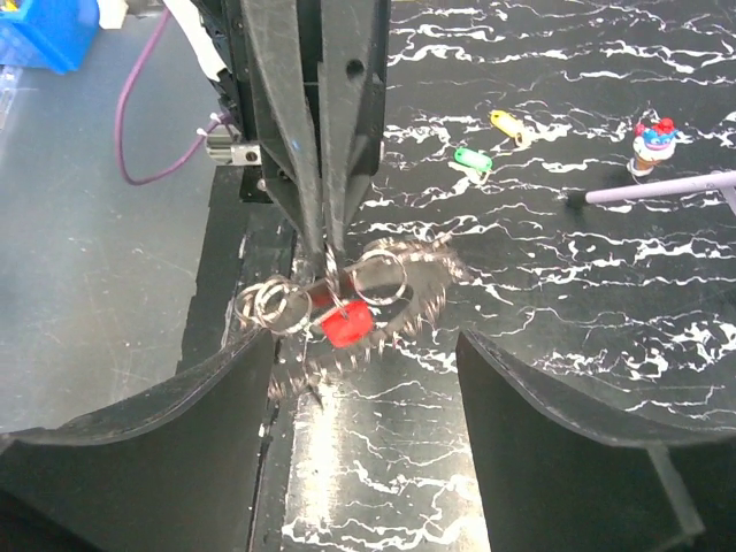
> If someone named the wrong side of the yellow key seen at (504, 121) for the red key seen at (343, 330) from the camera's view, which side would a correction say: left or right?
left
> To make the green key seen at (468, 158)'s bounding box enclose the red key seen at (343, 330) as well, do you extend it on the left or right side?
left
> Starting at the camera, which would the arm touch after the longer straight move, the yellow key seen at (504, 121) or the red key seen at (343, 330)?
the yellow key
